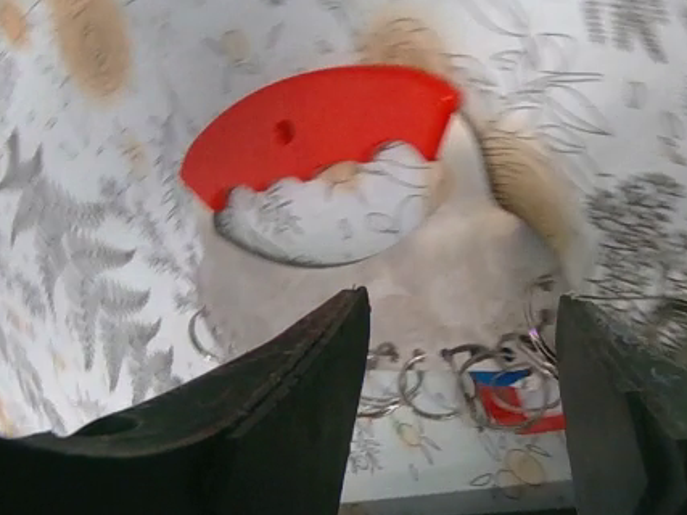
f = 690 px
relative depth pixel (76,197) wrt pixel (242,411) (centimetres) ... 22.7
camera range to pixel (547,403) (centimetres) ... 18.1
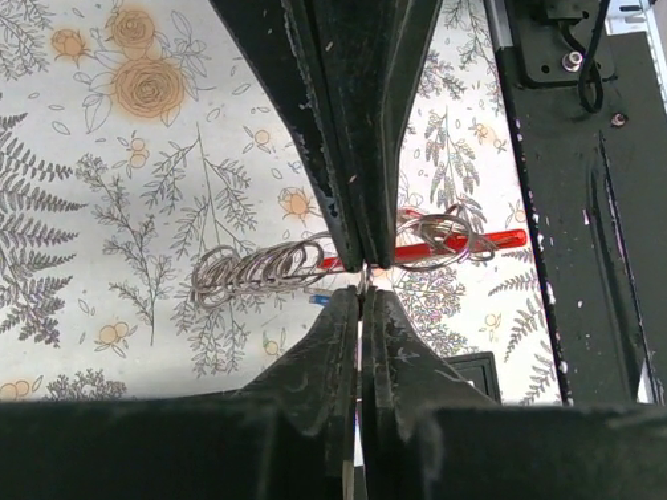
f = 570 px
camera range to pixel (527,372) (centimetres) ... 36.1
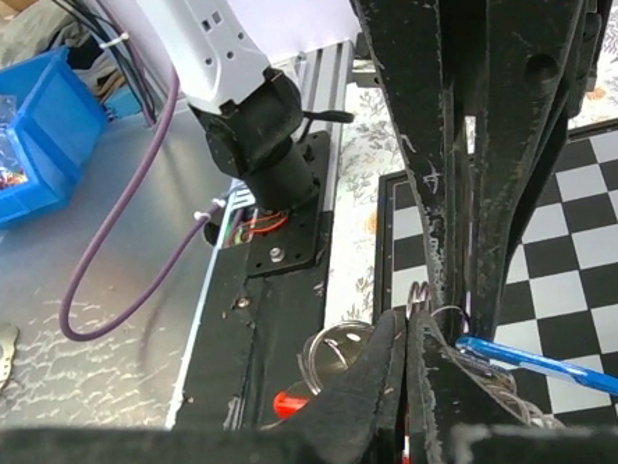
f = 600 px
camera range to pixel (107,407) (centimetres) ... 54.5
